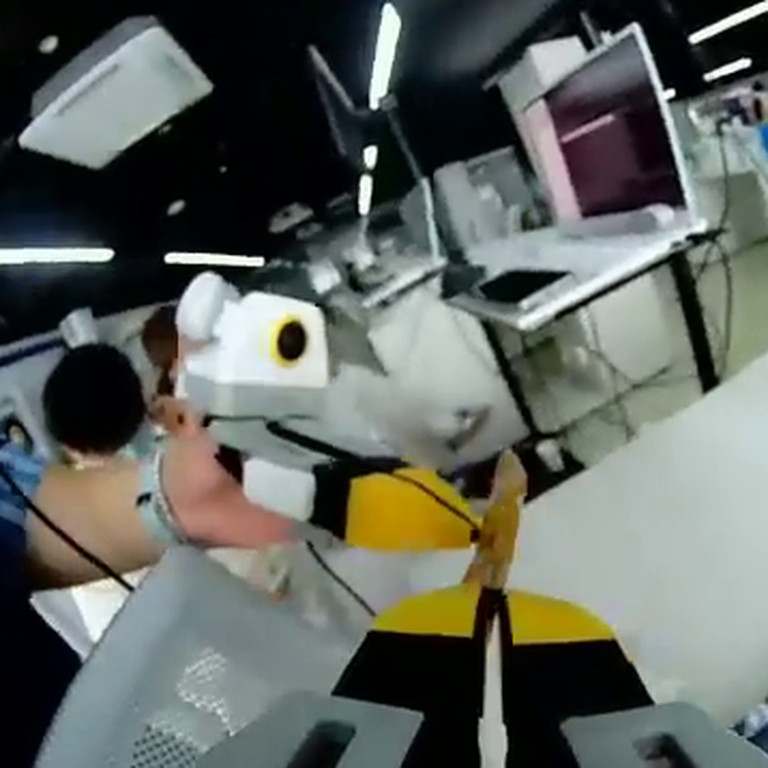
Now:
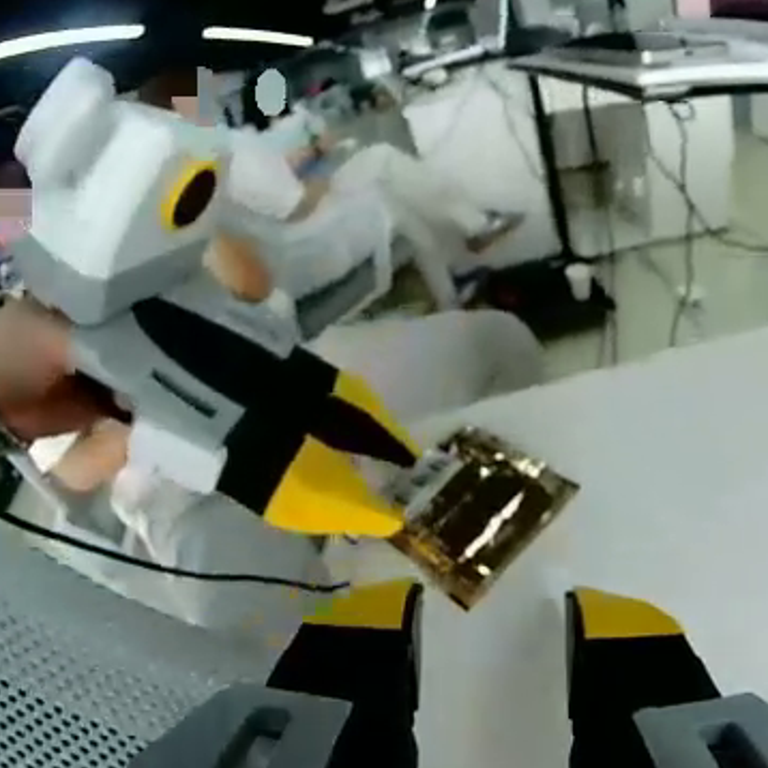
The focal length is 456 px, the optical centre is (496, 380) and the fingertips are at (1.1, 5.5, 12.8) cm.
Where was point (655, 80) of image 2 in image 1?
[531, 320]
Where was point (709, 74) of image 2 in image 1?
[564, 301]
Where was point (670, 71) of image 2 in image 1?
[539, 310]
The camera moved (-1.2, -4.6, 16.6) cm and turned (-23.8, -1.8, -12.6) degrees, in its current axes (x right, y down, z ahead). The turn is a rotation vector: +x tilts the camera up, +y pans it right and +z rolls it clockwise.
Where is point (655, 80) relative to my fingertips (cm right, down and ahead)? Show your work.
In image 1: (531, 320)
Lens distortion: too large to triangulate
Depth by eye: about 19.6 cm
Right of the camera: about 8.5 cm
Down from the camera: about -16.2 cm
From the fingertips = (right, down, depth) - fingertips = (8.5, -16.2, 19.6) - (1.1, 5.5, 12.8) = (7.4, -21.7, 6.8) cm
Is that point where the fingertips would close? no
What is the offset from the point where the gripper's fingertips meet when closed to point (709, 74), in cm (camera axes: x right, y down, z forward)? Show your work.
In image 1: (564, 301)
Lens distortion: too large to triangulate
Depth by eye: about 19.4 cm
Right of the camera: about 12.0 cm
Down from the camera: about -17.4 cm
From the fingertips = (right, down, depth) - fingertips = (12.0, -17.4, 19.4) - (1.1, 5.5, 12.8) = (10.9, -22.9, 6.6) cm
Is that point where the fingertips would close? no
